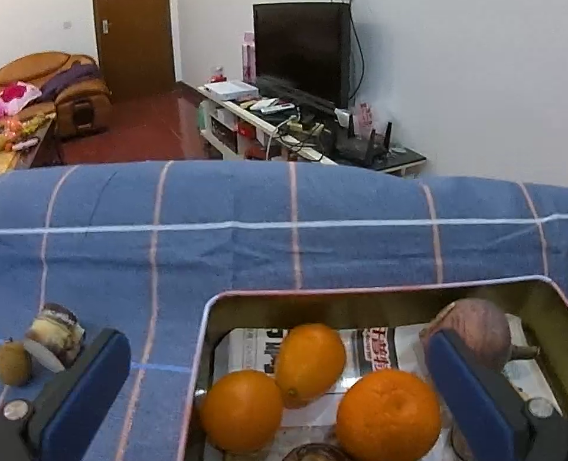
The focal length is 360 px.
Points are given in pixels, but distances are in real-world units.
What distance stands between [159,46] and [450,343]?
442.9cm

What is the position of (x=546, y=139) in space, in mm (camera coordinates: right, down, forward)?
(768, -264, 827)

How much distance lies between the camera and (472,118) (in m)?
1.05

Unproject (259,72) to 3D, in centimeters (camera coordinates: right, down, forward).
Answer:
(-13.7, -90.0, 191.4)

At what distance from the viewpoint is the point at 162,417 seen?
15.9 cm

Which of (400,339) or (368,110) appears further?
(368,110)

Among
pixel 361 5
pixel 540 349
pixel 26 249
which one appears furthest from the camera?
pixel 361 5

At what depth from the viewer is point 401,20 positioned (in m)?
1.15

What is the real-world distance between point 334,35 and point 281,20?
416 mm

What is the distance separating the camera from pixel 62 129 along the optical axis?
8.478 feet

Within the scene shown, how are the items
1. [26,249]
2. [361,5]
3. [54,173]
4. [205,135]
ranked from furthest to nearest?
[205,135] > [361,5] > [54,173] > [26,249]

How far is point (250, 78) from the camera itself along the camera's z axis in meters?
2.10

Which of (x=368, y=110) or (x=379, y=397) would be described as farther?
(x=368, y=110)

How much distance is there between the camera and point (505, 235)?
0.21 metres

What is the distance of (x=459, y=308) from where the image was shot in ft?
0.52

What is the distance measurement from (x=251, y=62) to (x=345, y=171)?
204.4cm

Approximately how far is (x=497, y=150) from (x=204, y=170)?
108.3 centimetres

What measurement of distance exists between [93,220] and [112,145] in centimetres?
277.1

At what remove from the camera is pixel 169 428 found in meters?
0.15

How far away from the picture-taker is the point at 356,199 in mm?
226

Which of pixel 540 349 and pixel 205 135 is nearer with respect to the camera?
pixel 540 349

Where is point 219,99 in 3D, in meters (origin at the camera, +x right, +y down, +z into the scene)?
(-0.358, -0.728, 1.900)

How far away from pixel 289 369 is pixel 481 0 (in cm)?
121.4
